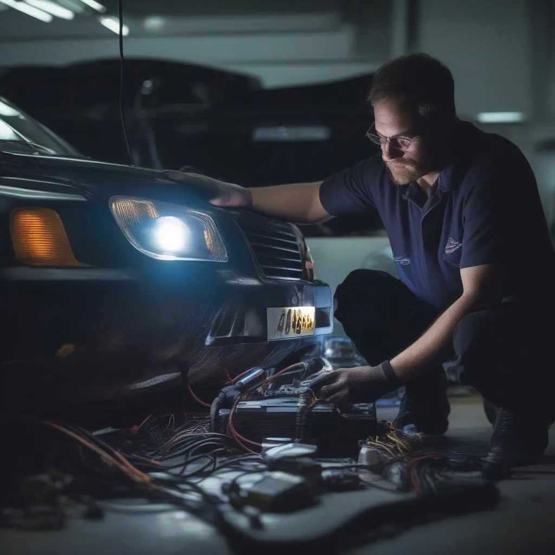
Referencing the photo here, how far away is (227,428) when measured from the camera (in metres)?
1.91

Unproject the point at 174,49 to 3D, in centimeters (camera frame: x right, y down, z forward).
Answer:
(-62, -137, 385)

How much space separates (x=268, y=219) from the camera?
230 centimetres

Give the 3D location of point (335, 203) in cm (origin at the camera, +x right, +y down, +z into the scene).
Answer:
(22, -28, 244)

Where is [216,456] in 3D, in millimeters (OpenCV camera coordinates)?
(-176, 514, 1849)

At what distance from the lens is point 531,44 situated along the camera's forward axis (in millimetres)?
3484

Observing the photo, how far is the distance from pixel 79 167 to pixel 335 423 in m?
1.01

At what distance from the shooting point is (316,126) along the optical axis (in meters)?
3.39

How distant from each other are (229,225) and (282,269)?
32 centimetres

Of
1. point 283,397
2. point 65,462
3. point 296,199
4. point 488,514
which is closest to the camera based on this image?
point 488,514

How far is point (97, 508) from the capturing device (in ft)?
4.49

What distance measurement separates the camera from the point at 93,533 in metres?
1.27

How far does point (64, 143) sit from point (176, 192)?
1.04 m

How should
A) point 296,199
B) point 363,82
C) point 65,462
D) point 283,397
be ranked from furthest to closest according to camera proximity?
1. point 363,82
2. point 296,199
3. point 283,397
4. point 65,462

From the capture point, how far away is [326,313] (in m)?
2.50

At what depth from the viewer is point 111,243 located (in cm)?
161

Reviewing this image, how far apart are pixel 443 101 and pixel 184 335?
1086 mm

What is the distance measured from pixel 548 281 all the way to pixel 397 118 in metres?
0.69

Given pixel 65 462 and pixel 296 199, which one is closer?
pixel 65 462

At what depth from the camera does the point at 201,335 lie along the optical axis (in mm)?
1768

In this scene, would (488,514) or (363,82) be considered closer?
(488,514)

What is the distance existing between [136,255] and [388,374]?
2.59 feet

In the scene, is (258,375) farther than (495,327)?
Yes
